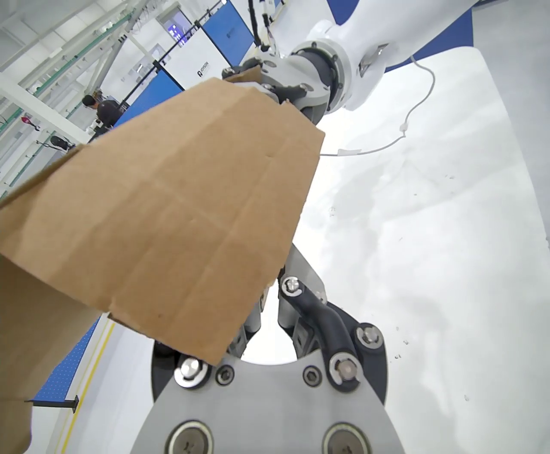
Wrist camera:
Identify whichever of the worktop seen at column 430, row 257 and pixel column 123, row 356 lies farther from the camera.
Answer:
pixel column 123, row 356
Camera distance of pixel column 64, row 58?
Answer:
4482 millimetres
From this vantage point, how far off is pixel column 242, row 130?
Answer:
100 millimetres
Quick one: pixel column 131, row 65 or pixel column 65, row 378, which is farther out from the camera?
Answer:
pixel column 131, row 65
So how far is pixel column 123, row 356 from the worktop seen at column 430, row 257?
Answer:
2496 millimetres
